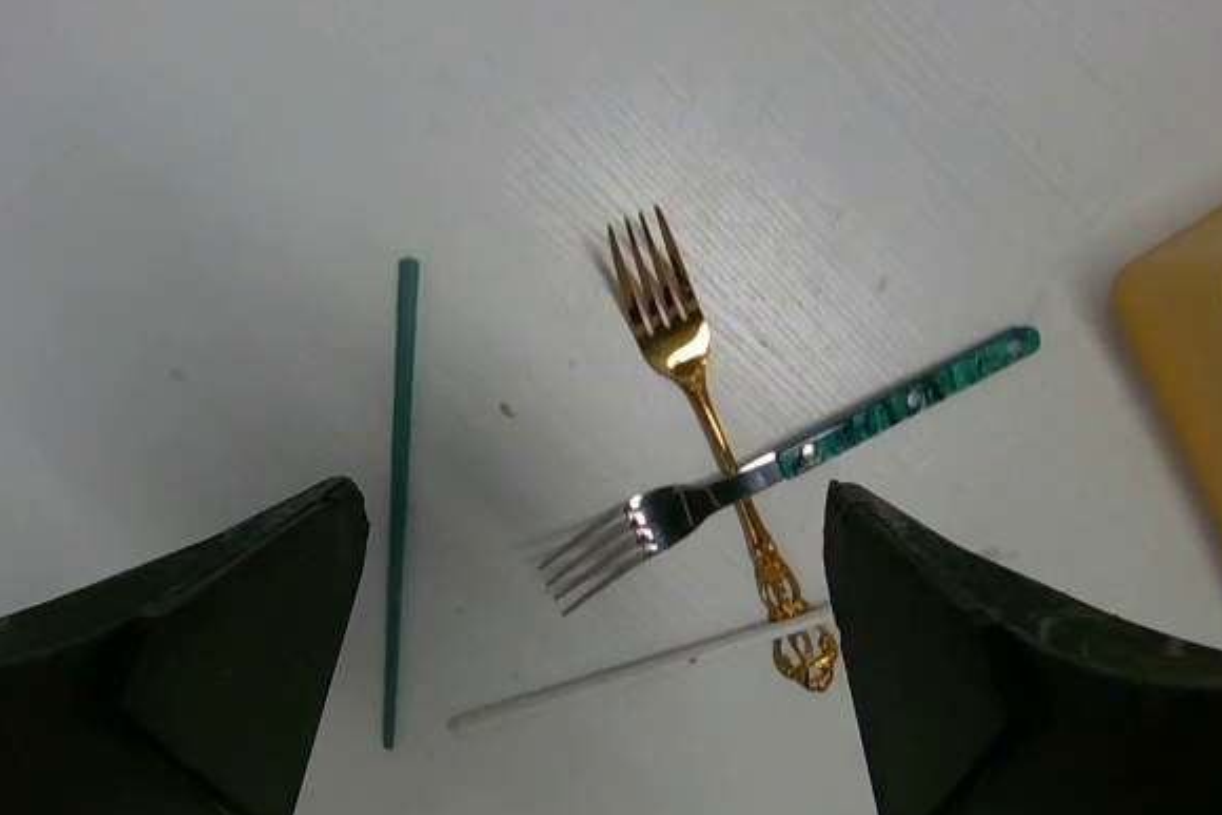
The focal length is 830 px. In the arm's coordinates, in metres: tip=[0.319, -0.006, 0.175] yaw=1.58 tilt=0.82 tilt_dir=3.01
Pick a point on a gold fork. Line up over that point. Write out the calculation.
Gold fork: pixel (690, 367)
Going straight down, the gripper lands at: (545, 417)
Offset right in the picture ≈ 0.054 m
Offset up in the picture ≈ 0.019 m
Picture right, in the arm's axes = (cos(yaw), sin(yaw)) = (cos(1.58), sin(1.58)) = (-0.009, 1.000)
Picture up, in the arm's axes = (-sin(yaw), cos(yaw)) = (-1.000, -0.009)
Move = offset right × picture right + offset up × picture up = 0.054 × (-0.009, 1.000) + 0.019 × (-1.000, -0.009) = (-0.019, 0.054) m
Target = tip + move = (0.319, -0.006) + (-0.019, 0.054) = (0.300, 0.048) m
Length of the move = √((-0.019)² + 0.054²) = 0.057 m
Already lined up (within 0.02 m)? 0.057 ≥ 0.02, so no
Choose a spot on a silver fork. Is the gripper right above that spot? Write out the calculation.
Silver fork: pixel (690, 508)
Going straight down, the gripper lands at: (545, 417)
Offset right in the picture ≈ 0.055 m
Offset up in the picture ≈ -0.036 m
Picture right, in the arm's axes = (cos(yaw), sin(yaw)) = (cos(1.58), sin(1.58)) = (-0.009, 1.000)
Picture up, in the arm's axes = (-sin(yaw), cos(yaw)) = (-1.000, -0.009)
Move = offset right × picture right + offset up × picture up = 0.055 × (-0.009, 1.000) + (-0.036) × (-1.000, -0.009) = (0.036, 0.055) m
Target = tip + move = (0.319, -0.006) + (0.036, 0.055) = (0.355, 0.049) m
Length of the move = √(0.036² + 0.055²) = 0.066 m
Lined up (within 0.02 m)? 0.066 ≥ 0.02, so no
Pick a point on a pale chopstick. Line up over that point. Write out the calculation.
Pale chopstick: pixel (616, 677)
Going straight down, the gripper lands at: (545, 417)
Offset right in the picture ≈ 0.027 m
Offset up in the picture ≈ -0.103 m
Picture right, in the arm's axes = (cos(yaw), sin(yaw)) = (cos(1.58), sin(1.58)) = (-0.009, 1.000)
Picture up, in the arm's axes = (-sin(yaw), cos(yaw)) = (-1.000, -0.009)
Move = offset right × picture right + offset up × picture up = 0.027 × (-0.009, 1.000) + (-0.103) × (-1.000, -0.009) = (0.103, 0.028) m
Target = tip + move = (0.319, -0.006) + (0.103, 0.028) = (0.422, 0.022) m
Length of the move = √(0.103² + 0.028²) = 0.107 m
Already lined up (within 0.02 m)? 0.107 ≥ 0.02, so no
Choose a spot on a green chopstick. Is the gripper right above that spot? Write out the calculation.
Green chopstick: pixel (401, 483)
Going straight down, the gripper lands at: (545, 417)
Offset right in the picture ≈ -0.054 m
Offset up in the picture ≈ -0.025 m
Picture right, in the arm's axes = (cos(yaw), sin(yaw)) = (cos(1.58), sin(1.58)) = (-0.009, 1.000)
Picture up, in the arm's axes = (-sin(yaw), cos(yaw)) = (-1.000, -0.009)
Move = offset right × picture right + offset up × picture up = -0.054 × (-0.009, 1.000) + (-0.025) × (-1.000, -0.009) = (0.025, -0.054) m
Target = tip + move = (0.319, -0.006) + (0.025, -0.054) = (0.344, -0.060) m
Length of the move = √(0.025² + (-0.054)²) = 0.060 m
Lined up (within 0.02 m)? 0.060 ≥ 0.02, so no
